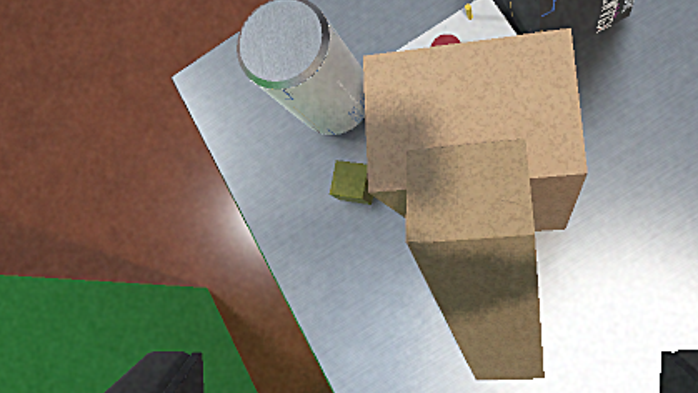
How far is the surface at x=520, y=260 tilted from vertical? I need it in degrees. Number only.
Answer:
18
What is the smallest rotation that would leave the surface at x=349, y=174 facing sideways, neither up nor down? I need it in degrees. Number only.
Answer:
90
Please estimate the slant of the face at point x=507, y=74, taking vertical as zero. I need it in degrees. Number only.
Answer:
90
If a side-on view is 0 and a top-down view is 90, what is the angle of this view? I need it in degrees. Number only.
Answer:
71
